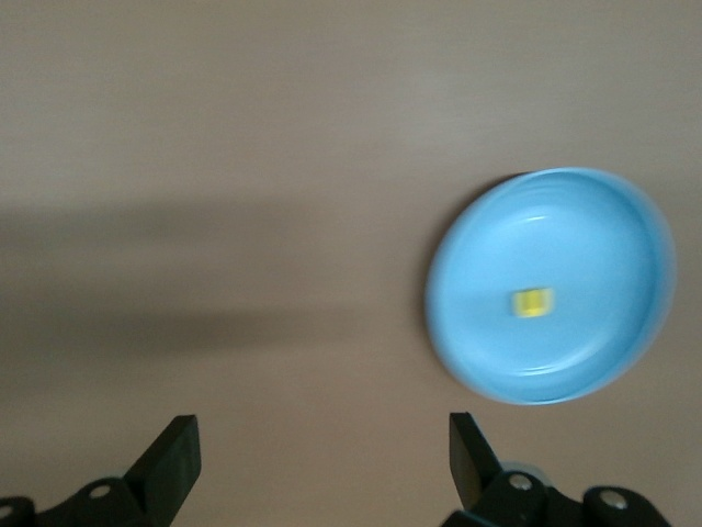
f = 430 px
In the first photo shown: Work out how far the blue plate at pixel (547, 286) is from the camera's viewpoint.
Along the camera's viewing axis, the blue plate at pixel (547, 286) is 35.3 cm out.
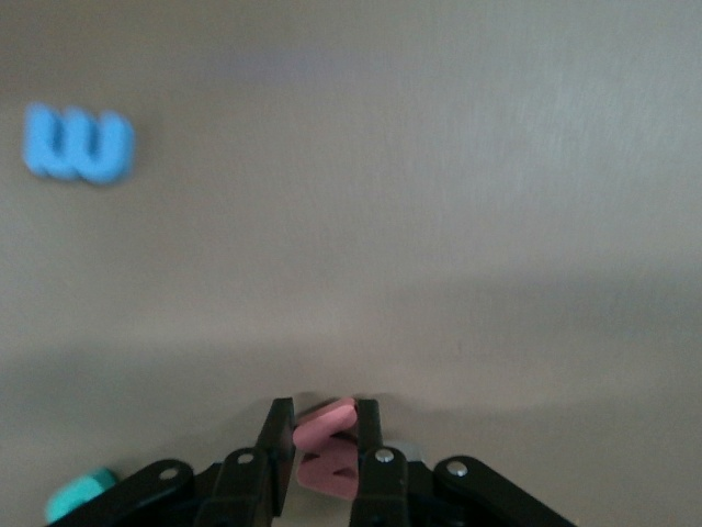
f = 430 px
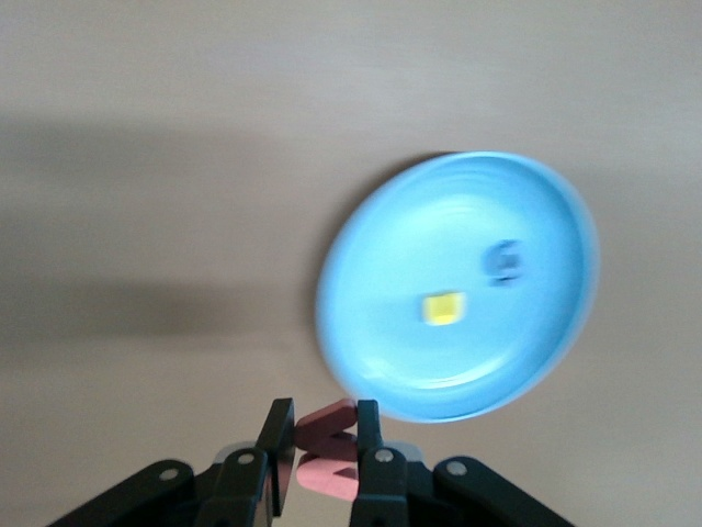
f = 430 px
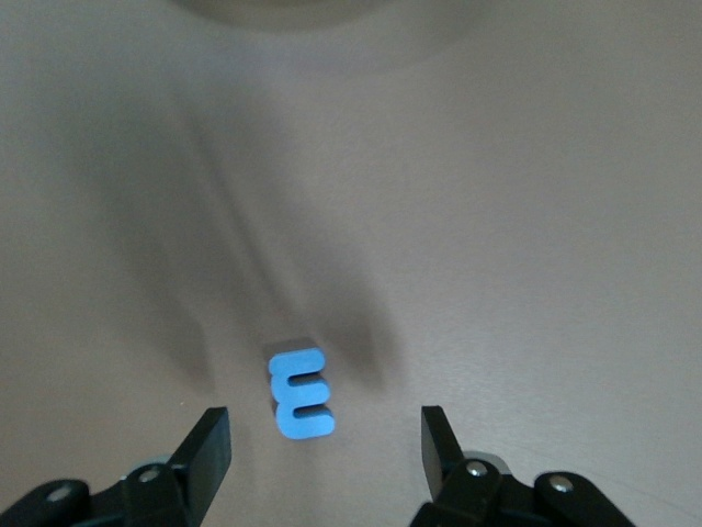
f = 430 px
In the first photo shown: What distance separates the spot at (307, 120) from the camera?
The distance from the camera to the spot at (307, 120) is 31.3 cm.
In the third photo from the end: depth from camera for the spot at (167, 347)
The spot at (167, 347) sits 16.8 cm from the camera.
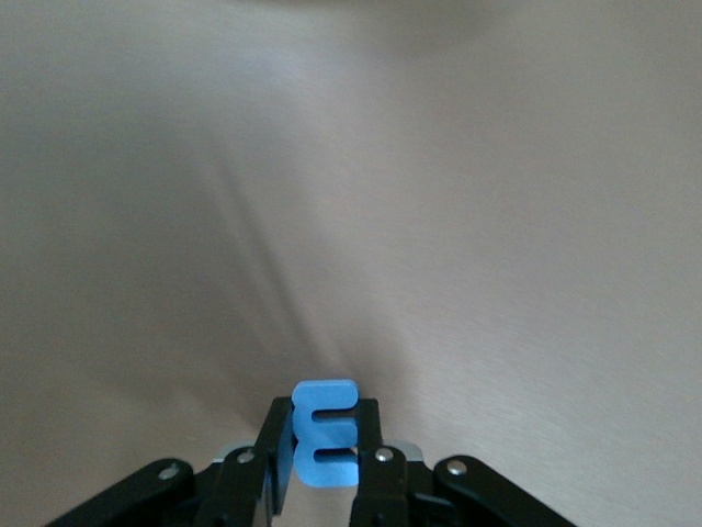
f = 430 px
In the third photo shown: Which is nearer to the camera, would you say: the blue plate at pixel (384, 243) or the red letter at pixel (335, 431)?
Comparing the blue plate at pixel (384, 243) with the red letter at pixel (335, 431), the nearer to the camera is the red letter.
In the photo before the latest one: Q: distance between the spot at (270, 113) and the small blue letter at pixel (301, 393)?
The distance from the spot at (270, 113) to the small blue letter at pixel (301, 393) is 12.6 cm.
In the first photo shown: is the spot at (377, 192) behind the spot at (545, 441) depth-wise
no
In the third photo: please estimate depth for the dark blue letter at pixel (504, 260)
Seen from the camera, the dark blue letter at pixel (504, 260) lies at a depth of 30.3 cm.
